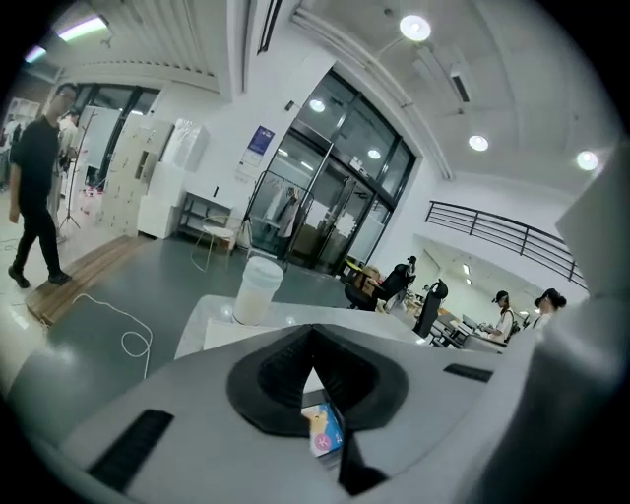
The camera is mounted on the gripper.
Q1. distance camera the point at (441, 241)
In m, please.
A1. 3.409

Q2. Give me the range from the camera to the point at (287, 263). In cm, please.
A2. 297.8

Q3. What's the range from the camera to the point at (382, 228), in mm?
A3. 3976

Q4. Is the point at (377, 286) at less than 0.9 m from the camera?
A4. nope

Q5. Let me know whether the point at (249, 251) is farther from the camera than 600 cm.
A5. nope

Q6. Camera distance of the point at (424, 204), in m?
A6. 3.861

